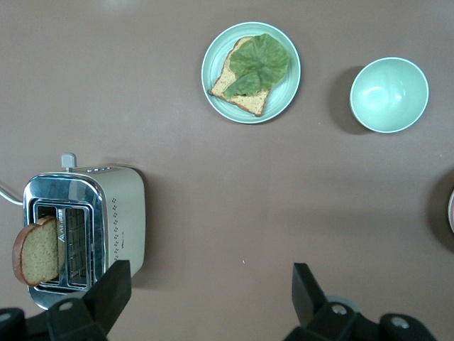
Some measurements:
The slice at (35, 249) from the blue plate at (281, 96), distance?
0.522 metres.

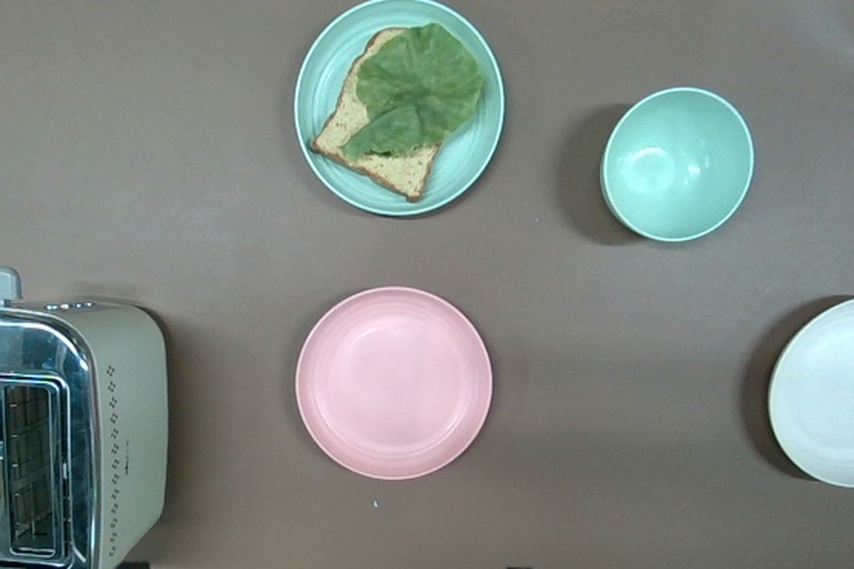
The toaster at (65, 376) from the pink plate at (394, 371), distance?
0.312 metres.

